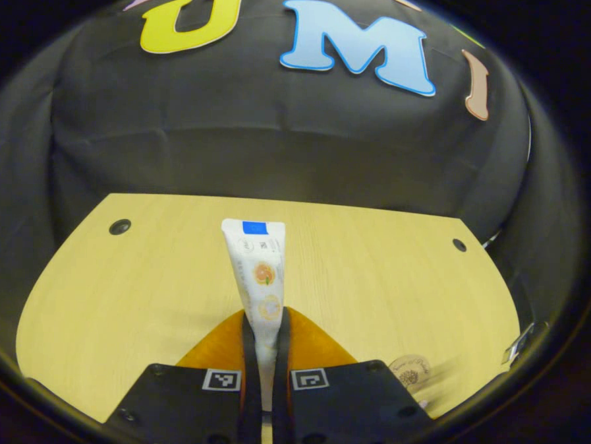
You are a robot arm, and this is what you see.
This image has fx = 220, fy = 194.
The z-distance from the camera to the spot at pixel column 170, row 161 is 47.2 centimetres.
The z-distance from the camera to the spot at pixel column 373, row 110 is 42.5 centimetres.
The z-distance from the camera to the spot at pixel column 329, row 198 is 55.0 centimetres.
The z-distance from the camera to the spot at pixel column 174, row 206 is 44.7 centimetres.
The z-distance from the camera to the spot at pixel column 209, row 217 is 43.0 centimetres.
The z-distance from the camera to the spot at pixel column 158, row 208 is 43.0 centimetres.
